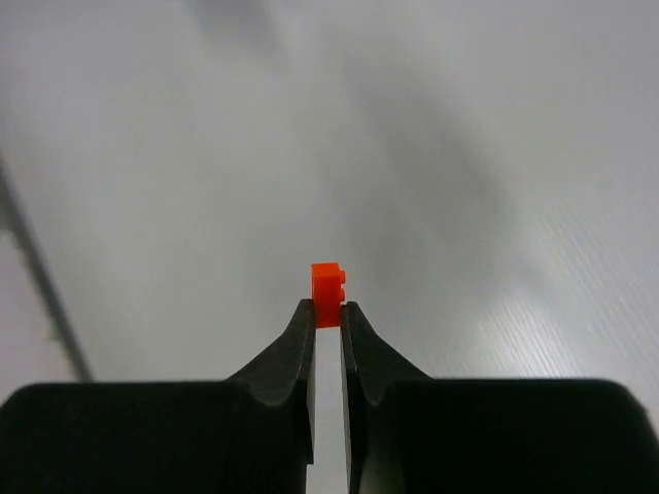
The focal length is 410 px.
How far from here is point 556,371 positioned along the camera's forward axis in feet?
0.88

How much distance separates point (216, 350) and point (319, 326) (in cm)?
22.5

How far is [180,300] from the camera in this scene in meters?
0.35

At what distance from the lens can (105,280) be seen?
1.208 ft

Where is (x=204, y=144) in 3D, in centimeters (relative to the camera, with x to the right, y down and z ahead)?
(-10.8, -8.8, 33.0)

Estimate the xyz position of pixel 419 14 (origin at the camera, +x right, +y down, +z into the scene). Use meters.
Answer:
(0.057, -0.163, 0.276)

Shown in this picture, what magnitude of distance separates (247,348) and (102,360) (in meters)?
0.15

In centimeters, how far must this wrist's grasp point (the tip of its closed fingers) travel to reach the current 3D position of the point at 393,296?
15.3

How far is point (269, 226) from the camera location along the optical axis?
0.32 meters

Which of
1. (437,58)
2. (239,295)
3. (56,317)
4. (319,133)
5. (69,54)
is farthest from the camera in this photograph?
(56,317)

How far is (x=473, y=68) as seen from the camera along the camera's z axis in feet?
0.88

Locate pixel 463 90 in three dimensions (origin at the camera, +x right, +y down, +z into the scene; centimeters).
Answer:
(8.6, -10.9, 27.2)

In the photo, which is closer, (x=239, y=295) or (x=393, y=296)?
(x=393, y=296)

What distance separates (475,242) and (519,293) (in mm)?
45

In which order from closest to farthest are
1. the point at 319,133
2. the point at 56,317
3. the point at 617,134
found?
1. the point at 617,134
2. the point at 319,133
3. the point at 56,317

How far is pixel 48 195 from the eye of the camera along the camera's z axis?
38.1 cm

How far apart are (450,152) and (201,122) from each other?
199mm

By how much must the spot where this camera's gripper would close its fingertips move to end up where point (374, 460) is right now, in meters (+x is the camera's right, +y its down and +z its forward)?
(0.008, 0.009, -0.090)

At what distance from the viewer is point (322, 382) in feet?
1.03

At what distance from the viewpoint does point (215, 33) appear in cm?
32.0

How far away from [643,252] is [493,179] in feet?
0.33

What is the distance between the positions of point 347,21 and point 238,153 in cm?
12.8

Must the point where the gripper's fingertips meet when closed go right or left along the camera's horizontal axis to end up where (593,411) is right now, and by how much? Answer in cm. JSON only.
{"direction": "right", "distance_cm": 2.4}

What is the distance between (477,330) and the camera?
280mm

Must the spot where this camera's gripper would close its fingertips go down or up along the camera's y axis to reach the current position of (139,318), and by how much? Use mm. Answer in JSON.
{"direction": "down", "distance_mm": 38}

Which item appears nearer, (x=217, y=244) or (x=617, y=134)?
(x=617, y=134)

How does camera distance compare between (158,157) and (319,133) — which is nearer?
(319,133)
